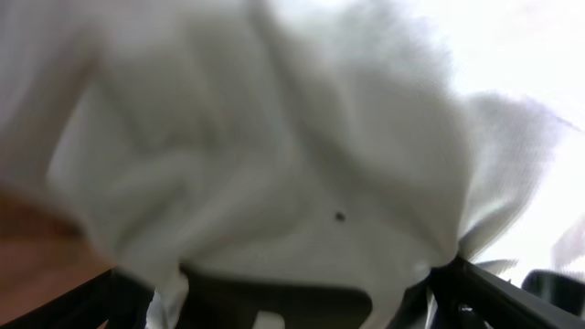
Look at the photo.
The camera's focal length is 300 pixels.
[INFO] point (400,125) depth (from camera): 97 millimeters.
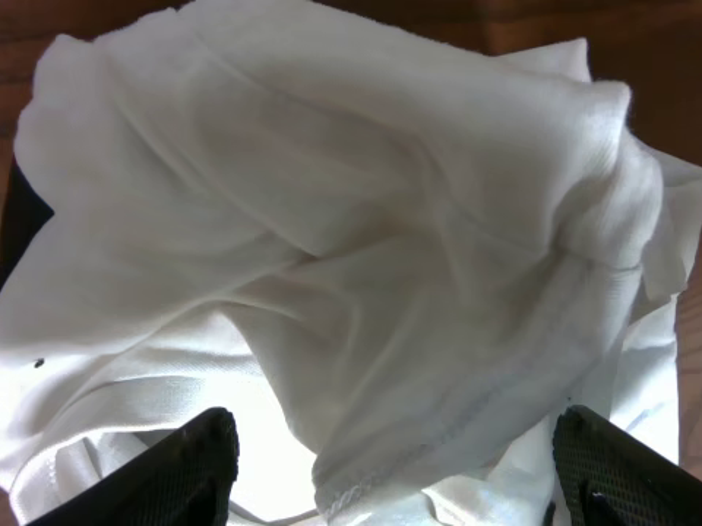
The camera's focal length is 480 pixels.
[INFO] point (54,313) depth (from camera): 126 millimeters.
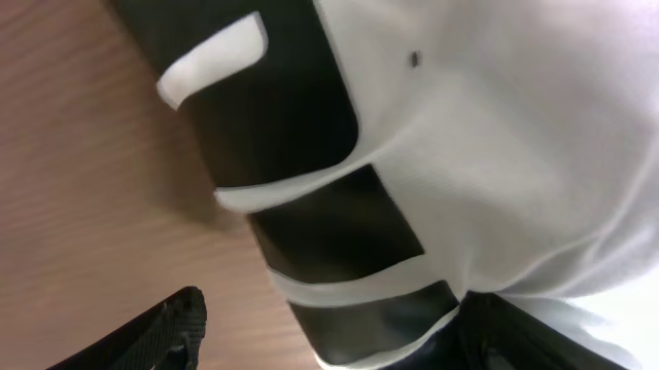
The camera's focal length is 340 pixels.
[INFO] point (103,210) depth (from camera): 124 millimeters.
